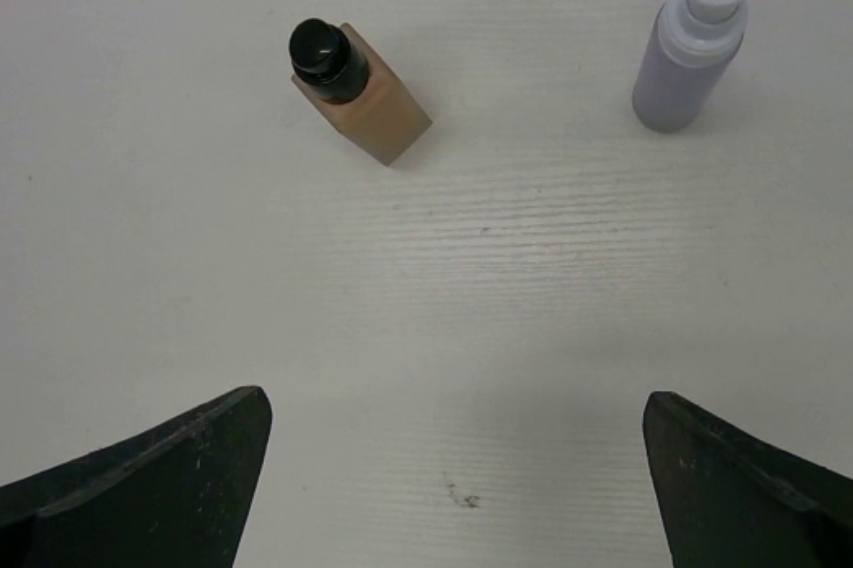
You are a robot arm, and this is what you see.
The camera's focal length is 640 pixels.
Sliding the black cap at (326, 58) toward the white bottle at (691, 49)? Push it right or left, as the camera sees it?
Right.
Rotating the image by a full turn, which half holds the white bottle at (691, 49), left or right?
Right.
